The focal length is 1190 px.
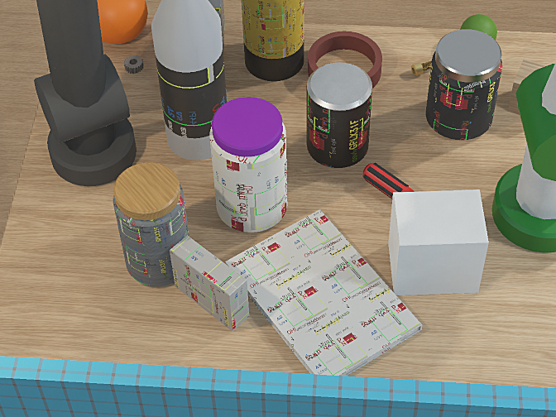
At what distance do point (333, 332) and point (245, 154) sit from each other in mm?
210

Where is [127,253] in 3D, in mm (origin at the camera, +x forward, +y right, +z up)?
(1281, -162, -49)

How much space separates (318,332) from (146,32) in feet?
1.687

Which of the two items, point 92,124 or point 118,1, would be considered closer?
point 92,124

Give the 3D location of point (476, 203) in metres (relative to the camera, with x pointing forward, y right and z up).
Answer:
(1.257, 0.210, 0.005)

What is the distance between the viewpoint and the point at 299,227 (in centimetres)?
134.7

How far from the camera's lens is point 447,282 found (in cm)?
128.3

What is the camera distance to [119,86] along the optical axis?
132.7 centimetres

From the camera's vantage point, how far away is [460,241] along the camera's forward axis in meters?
1.228

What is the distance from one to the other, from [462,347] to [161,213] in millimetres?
347

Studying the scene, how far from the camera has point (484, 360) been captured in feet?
4.101

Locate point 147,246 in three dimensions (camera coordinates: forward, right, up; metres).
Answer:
(1.249, -0.137, -0.040)

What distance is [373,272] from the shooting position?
130.7 cm

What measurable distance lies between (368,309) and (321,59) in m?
0.390

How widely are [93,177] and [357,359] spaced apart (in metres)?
0.382

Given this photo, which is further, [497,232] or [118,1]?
[118,1]

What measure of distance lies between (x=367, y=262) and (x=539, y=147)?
242mm

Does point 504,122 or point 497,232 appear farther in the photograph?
point 504,122

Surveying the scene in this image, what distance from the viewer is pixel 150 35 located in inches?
61.23

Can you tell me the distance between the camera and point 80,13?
118.0 cm

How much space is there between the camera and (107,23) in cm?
149.4
